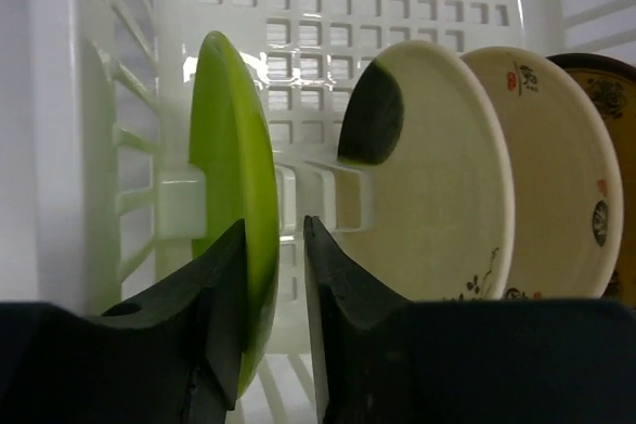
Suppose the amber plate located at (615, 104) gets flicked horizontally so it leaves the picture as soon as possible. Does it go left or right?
right

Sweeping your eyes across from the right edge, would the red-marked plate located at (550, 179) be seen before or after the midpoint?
before

